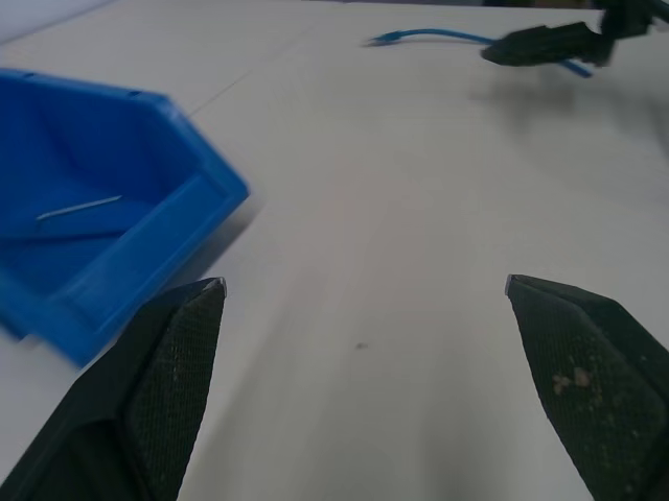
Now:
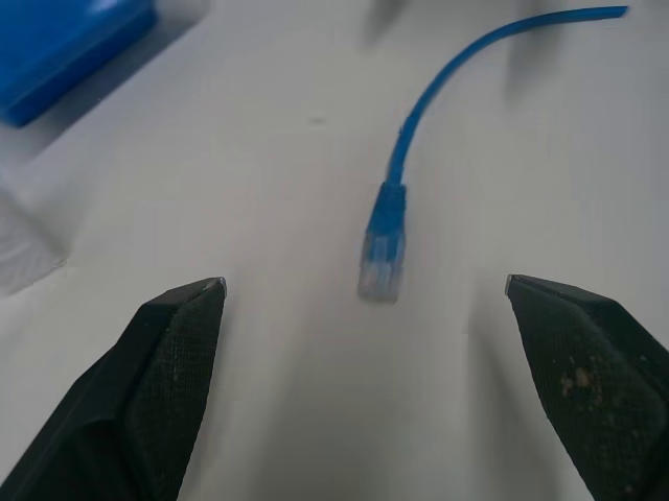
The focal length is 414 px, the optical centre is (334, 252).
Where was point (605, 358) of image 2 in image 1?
on the gripper
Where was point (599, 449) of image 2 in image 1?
on the gripper
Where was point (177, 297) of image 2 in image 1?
on the gripper
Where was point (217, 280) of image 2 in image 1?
on the gripper
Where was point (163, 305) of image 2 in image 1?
on the gripper
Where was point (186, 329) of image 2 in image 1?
on the gripper
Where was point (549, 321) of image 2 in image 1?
on the gripper
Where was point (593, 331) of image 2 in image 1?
on the gripper
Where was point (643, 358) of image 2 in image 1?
on the gripper
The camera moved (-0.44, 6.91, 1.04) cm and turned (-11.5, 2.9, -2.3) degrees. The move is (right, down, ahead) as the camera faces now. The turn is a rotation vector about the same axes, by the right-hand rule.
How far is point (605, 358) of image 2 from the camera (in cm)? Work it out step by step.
Match in image 1: it moves with the camera, so can't triangulate
Estimated depth ~ 6.5 cm
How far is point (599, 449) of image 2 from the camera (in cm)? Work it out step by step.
Match in image 1: it moves with the camera, so can't triangulate
Estimated depth ~ 6.6 cm
